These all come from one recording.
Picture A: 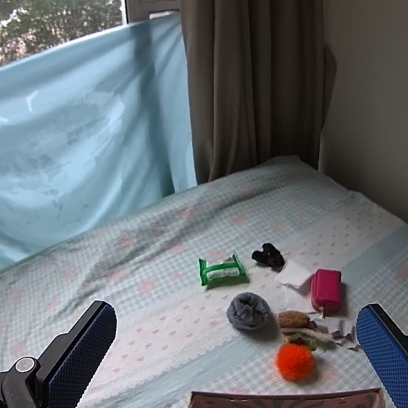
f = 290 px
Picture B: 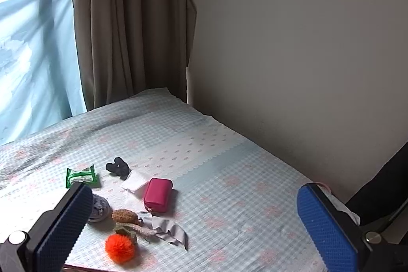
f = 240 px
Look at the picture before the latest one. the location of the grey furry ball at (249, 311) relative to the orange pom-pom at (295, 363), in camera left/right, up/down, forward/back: 8 centimeters left, 8 centimeters up and 8 centimeters forward
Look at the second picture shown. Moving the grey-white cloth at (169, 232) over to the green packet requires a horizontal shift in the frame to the left.
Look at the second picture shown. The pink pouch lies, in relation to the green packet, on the right side of it in the image.
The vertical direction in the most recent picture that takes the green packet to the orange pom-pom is down.
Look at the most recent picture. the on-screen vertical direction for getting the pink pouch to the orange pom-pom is down
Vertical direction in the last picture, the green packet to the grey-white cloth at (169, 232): down.
